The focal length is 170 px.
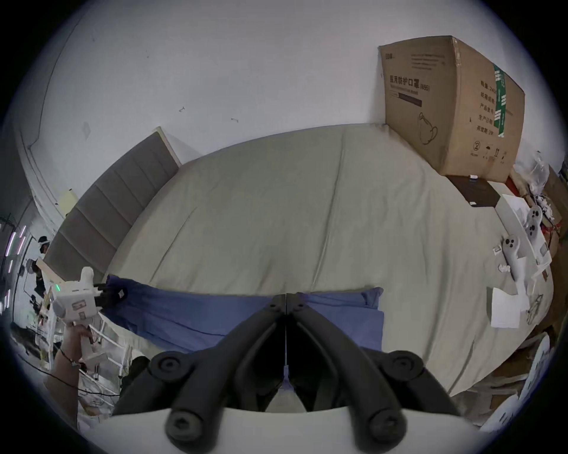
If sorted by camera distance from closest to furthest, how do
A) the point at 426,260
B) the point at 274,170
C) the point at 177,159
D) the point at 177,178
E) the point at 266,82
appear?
1. the point at 426,260
2. the point at 274,170
3. the point at 266,82
4. the point at 177,178
5. the point at 177,159

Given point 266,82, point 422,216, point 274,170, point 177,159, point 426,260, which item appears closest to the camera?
point 426,260

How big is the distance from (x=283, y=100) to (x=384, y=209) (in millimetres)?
844

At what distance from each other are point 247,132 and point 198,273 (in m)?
0.936

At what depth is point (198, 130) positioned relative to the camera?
0.949 m

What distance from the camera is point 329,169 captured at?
0.533 m

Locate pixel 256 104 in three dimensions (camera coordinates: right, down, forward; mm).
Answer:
(-162, -730, 816)

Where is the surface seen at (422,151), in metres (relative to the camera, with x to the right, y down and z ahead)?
(0.566, -0.310, 0.483)

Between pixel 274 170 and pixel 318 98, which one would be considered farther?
pixel 318 98

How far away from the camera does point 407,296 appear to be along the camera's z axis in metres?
0.231

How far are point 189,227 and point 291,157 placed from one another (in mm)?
480

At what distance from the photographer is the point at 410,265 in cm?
26.4

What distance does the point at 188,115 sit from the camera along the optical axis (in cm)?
85.2

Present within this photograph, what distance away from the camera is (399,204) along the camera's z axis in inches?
14.38

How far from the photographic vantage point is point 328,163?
562 mm

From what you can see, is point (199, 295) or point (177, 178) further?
point (177, 178)

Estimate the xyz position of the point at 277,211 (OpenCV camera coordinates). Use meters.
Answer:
(-0.016, -0.042, 0.452)

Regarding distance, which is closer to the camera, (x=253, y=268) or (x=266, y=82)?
(x=253, y=268)

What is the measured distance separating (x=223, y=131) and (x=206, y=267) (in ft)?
3.154

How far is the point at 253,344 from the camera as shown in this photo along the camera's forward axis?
0.060 meters

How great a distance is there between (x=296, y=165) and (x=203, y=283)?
49.4cm

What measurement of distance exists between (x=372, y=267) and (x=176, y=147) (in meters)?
1.440

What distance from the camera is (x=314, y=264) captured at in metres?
0.326
